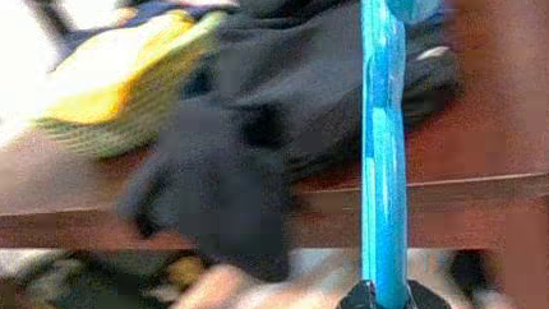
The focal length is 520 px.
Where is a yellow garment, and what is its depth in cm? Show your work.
Location: (91, 86)
Edges: (58, 121), (164, 14)
Apparent size = √((164 − 58)² + (121 − 14)²) = 151 px
Real size ≈ 16.5 cm
Depth = focal length × real size ÷ apparent size = 520 × 16.5 ÷ 151 = 56.8 cm
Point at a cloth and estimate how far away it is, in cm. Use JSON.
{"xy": [278, 119], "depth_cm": 36.8}
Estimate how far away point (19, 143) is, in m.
0.842
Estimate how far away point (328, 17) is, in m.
0.436
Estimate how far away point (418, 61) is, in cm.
40.2
